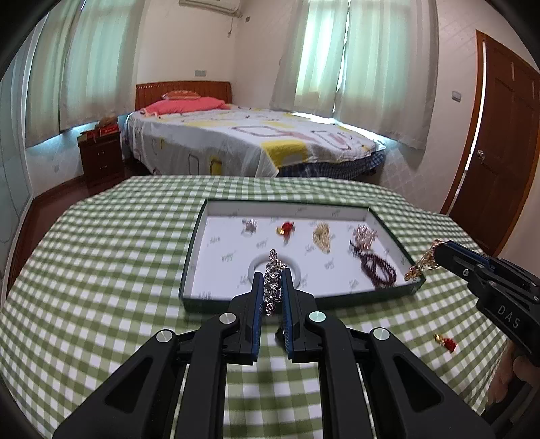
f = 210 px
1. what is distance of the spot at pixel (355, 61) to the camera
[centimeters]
It's roughly 129.0 cm from the lens.
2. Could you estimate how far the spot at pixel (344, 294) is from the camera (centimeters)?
Depth: 21.2 cm.
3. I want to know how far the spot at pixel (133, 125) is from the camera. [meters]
The camera is 1.433 m from the spot at pixel (133, 125).
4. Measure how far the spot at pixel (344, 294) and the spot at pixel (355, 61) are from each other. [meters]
Around 1.983 m.
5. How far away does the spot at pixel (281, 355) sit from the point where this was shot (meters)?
It's about 0.182 m away.
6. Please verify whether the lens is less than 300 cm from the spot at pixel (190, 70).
Yes
